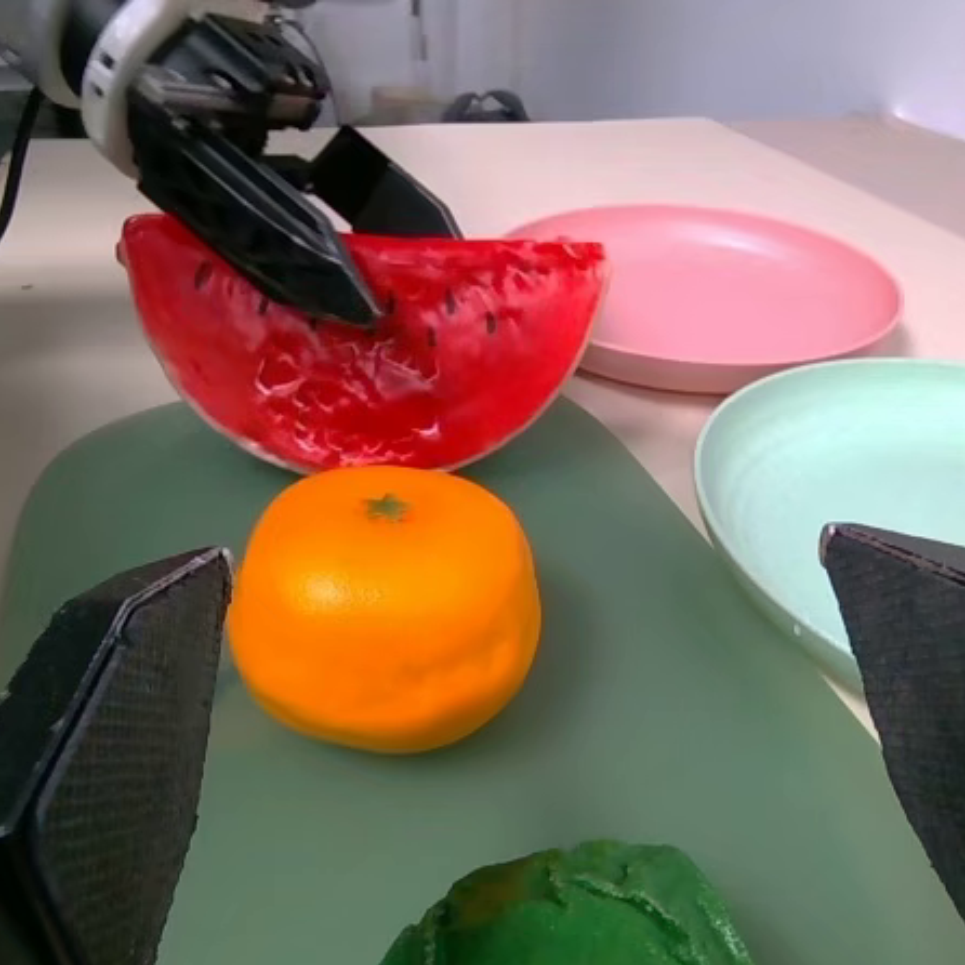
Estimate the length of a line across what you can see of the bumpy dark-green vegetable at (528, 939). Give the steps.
Physical size ≈ 5.1 cm
Edge pixels: (397, 939), (741, 939)
Apparent size = 741 − 397 = 344 px
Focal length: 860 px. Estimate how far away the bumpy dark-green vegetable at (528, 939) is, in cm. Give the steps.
Distance from the camera = focal length × physical size / apparent size = 860 × 5.1 / 344 = 12.8 cm
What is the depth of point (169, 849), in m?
0.079
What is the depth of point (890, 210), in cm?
55.6
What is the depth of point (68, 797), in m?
0.060
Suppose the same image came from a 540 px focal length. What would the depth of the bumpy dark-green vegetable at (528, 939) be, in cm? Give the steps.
Distance from the camera = focal length × physical size / apparent size = 540 × 5.1 / 344 = 8.0 cm
